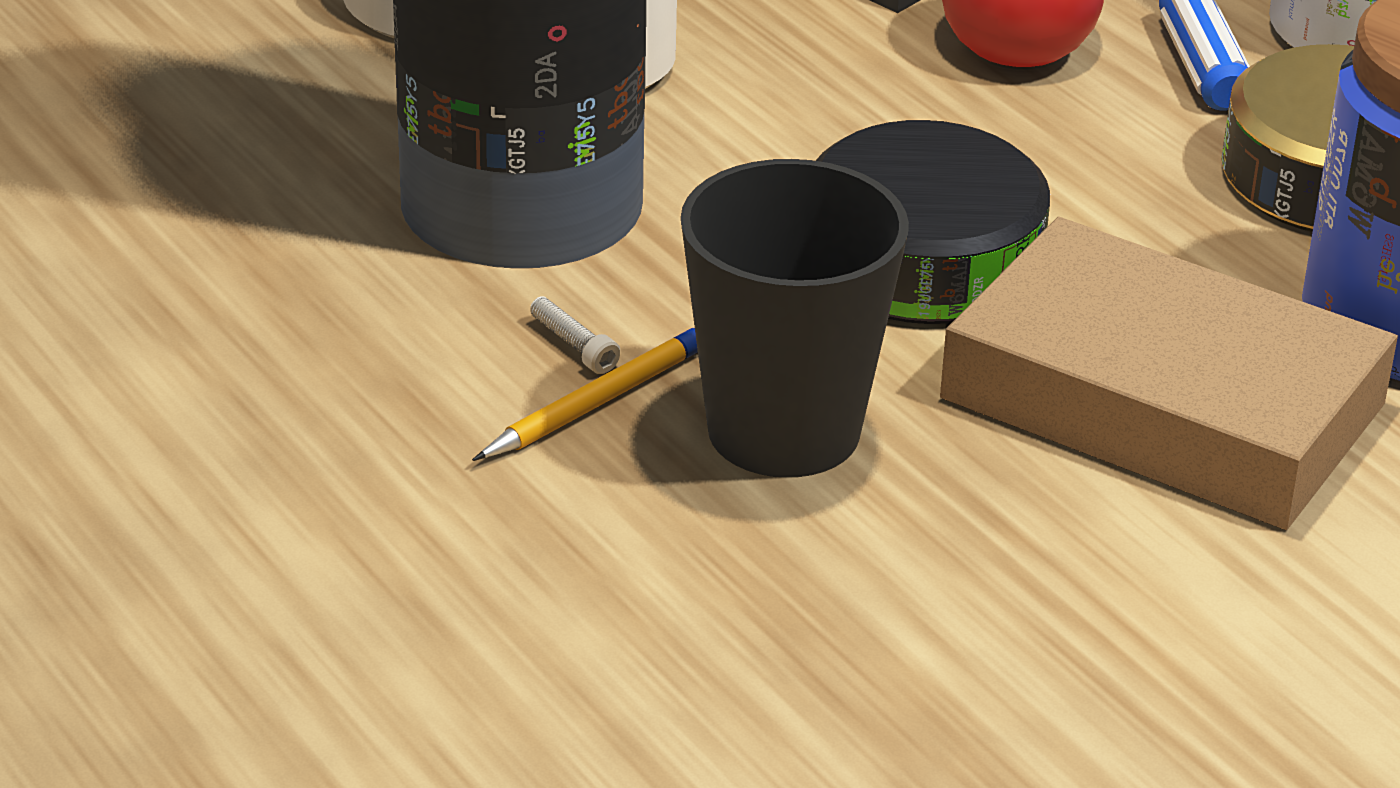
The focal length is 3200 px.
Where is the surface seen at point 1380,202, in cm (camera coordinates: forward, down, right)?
(105.0, -6.3, 22.3)

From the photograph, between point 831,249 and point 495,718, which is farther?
point 831,249

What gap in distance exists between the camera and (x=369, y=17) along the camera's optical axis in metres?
1.250

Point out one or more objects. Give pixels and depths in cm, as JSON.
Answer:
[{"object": "pen", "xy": [593, 394], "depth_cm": 105.9}, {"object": "box", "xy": [1169, 370], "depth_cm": 103.9}]

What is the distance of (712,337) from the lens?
1.011 metres

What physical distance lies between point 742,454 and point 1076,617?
0.407ft

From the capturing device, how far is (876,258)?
1031mm

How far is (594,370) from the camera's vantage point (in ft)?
3.530

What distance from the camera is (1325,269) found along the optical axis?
108.5 cm

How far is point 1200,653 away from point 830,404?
0.141 meters

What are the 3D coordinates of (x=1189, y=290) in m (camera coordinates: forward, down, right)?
(1.076, -0.035, 0.164)

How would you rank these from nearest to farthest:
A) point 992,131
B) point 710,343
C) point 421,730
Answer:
1. point 421,730
2. point 710,343
3. point 992,131

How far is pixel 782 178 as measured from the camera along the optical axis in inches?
40.81

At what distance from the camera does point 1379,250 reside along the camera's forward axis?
3.473 ft

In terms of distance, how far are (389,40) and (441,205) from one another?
150 millimetres

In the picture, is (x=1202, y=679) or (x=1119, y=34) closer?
(x=1202, y=679)

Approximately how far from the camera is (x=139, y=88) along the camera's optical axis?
4.000ft

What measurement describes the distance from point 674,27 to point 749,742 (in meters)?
0.374
